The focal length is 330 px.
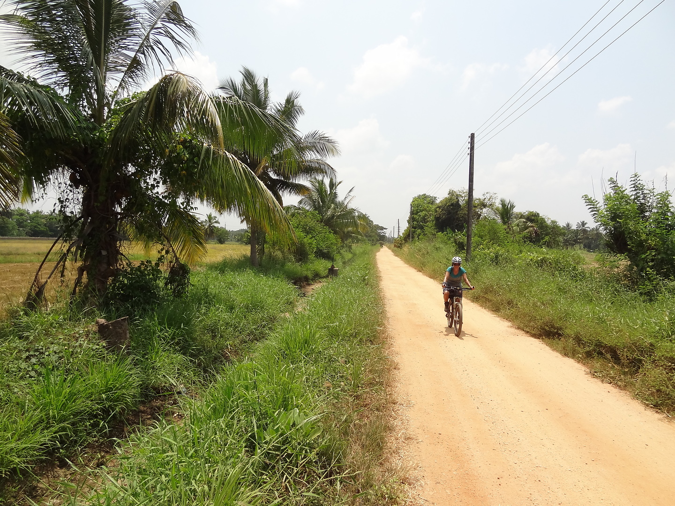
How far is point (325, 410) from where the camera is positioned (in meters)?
2.99

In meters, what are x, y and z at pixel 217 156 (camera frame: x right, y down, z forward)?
(-2.01, -1.61, 5.57)

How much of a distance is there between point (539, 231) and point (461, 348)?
2720 centimetres

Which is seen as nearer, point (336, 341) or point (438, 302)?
point (336, 341)

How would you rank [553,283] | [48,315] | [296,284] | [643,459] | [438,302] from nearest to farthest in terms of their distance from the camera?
[643,459], [48,315], [553,283], [438,302], [296,284]

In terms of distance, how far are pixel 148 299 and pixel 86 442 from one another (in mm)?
2912

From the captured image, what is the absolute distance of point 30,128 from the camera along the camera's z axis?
4344 mm

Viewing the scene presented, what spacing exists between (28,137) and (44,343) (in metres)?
2.69

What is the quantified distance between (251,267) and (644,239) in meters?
10.9

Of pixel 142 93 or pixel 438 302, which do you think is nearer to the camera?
pixel 142 93

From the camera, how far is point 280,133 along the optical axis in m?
5.68

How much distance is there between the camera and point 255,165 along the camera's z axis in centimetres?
1236

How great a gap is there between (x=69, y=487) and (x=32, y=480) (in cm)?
28

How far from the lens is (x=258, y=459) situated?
2246mm

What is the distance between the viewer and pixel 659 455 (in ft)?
9.16

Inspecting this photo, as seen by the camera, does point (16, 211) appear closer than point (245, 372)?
No

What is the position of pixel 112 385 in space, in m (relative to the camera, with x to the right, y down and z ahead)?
(-2.37, 1.39, 3.51)

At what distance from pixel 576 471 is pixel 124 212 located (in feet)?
22.4

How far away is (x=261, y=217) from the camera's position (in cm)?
582

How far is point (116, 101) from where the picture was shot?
567 centimetres

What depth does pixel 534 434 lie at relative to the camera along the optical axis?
308 centimetres

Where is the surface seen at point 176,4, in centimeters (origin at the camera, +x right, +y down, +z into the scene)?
(-282, -434, 583)

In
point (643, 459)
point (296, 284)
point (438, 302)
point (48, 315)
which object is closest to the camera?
point (643, 459)
